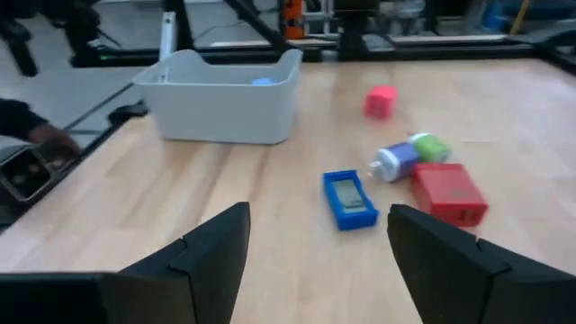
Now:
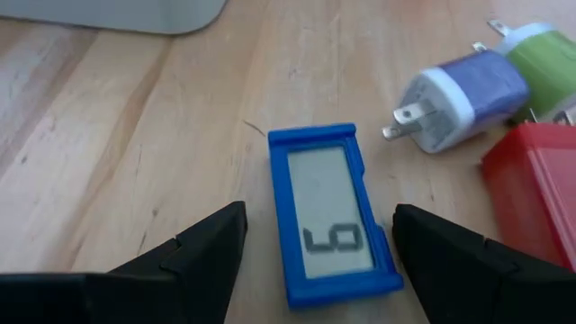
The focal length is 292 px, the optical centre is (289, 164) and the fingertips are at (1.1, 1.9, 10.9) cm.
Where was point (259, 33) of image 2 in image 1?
[310, 143]
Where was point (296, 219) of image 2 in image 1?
[339, 199]
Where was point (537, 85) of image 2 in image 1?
[424, 154]
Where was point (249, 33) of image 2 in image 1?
[305, 143]
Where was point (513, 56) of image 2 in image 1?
[415, 144]
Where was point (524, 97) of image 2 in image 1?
[419, 158]
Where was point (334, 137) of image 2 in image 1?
[348, 174]
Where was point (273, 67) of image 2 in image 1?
[319, 155]
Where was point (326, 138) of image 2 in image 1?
[345, 175]
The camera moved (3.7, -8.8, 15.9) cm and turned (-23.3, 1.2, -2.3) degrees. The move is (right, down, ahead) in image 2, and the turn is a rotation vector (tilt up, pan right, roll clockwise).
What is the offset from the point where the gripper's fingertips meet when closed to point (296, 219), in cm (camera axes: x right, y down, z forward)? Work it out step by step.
Same point in image 1: (339, 199)
Lens distortion: small
Without the rotation = (339, 199) rotated by (23.3, -1.2, 2.3) degrees = (335, 80)
Parallax in y = 80 − 219 = -139 px
Pixels from centre = 80 − 164 = -84 px
Depth = (focal length × move down − pixels from centre × move ahead) ÷ parallax = (292 × (-8.8) − (-84) × 15.9) ÷ (-139) = (-2569.6 − (-1335.6)) ÷ (-139) = -1234 ÷ (-139) = 8.9 cm
Right of the camera = (x − centre x) × depth ÷ focal length = (296 − 289) × 8.9 ÷ 292 = 0.2 cm
Down from the camera = (y − centre y) × depth ÷ focal length = (219 − 164) × 8.9 ÷ 292 = 1.7 cm
From the fingertips = (right, down, depth) − fingertips = (0.2, 1.7, 8.9) − (1.1, 1.9, 10.9) = (-0.9, -0.2, -2.0) cm
Is that point where the fingertips would close? yes
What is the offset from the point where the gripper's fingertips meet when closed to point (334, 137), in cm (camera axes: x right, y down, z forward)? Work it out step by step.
Same point in image 1: (348, 174)
Lens distortion: small
Without the rotation = (348, 174) rotated by (23.3, -1.2, 2.3) degrees = (348, 53)
Parallax in y = 53 − 137 = -84 px
Pixels from centre = 53 − 164 = -111 px
Depth = (focal length × move down − pixels from centre × move ahead) ÷ parallax = (292 × (-8.8) − (-111) × 15.9) ÷ (-84) = (-2569.6 − (-1764.9)) ÷ (-84) = -804.7 ÷ (-84) = 9.6 cm
Right of the camera = (x − centre x) × depth ÷ focal length = (334 − 289) × 9.6 ÷ 292 = 1.5 cm
Down from the camera = (y − centre y) × depth ÷ focal length = (137 − 164) × 9.6 ÷ 292 = -0.9 cm
From the fingertips = (right, down, depth) − fingertips = (1.5, -0.9, 9.6) − (1.1, 1.9, 10.9) = (0.4, -2.8, -1.3) cm
Is that point where the fingertips would close? no
